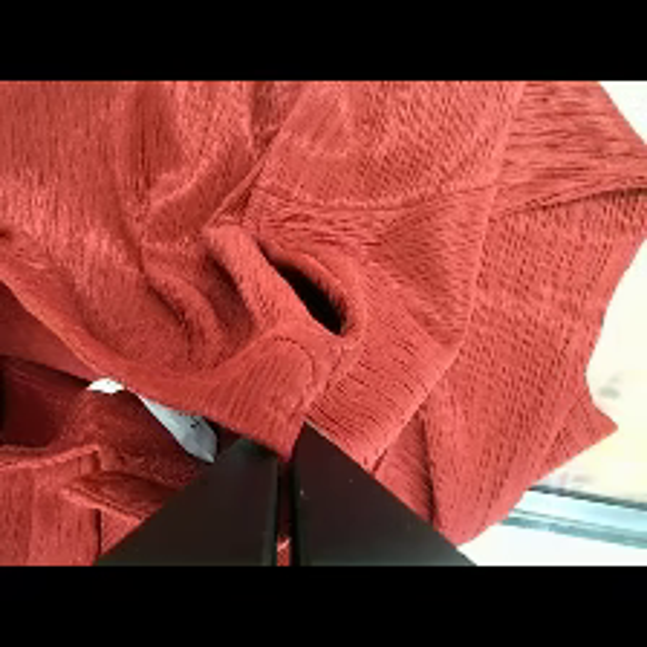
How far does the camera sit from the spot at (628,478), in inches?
I'd say 14 in.
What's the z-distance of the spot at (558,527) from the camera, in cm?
The depth is 37 cm.
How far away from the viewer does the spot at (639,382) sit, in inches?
Maybe 13 in.
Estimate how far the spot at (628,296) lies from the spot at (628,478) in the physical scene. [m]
approx 0.10 m
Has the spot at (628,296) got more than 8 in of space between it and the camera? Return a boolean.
True
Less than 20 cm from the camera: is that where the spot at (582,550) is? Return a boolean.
False
